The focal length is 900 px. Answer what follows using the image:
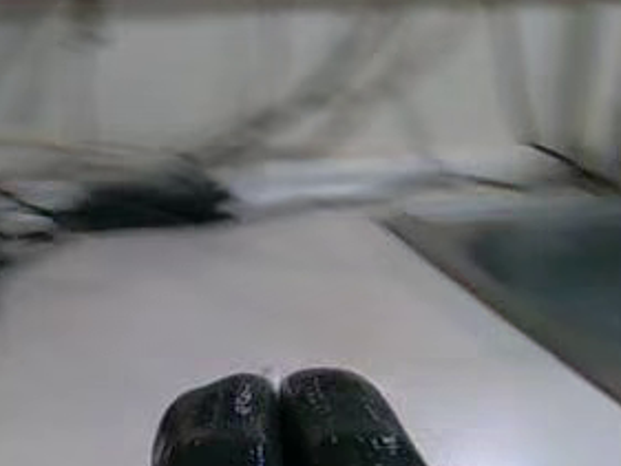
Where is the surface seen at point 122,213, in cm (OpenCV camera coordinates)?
(-16.1, -1.6, 76.2)

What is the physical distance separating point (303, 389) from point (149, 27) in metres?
0.817

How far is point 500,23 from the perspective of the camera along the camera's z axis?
3.074 feet

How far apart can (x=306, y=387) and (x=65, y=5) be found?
0.826 meters

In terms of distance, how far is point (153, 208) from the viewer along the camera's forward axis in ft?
2.527

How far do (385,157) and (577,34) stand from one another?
0.753 feet

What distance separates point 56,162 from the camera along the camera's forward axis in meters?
0.856

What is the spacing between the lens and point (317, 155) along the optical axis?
2.985ft

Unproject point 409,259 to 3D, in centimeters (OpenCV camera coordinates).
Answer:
(7.9, 2.3, 74.4)

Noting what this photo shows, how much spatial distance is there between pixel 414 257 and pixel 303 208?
0.388 feet

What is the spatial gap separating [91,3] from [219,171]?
19.9 centimetres

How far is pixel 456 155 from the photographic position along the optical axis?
936mm

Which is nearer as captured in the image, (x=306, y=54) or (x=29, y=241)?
(x=29, y=241)

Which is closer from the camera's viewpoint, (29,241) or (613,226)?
(29,241)

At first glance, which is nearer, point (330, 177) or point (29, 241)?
point (29, 241)

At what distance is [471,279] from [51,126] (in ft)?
1.415

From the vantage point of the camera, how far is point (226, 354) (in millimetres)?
547

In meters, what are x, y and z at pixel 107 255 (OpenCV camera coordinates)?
(-0.164, 0.018, 0.713)

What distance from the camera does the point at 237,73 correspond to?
0.892m

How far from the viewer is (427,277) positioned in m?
0.711

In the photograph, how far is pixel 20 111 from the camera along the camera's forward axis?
86.1 cm
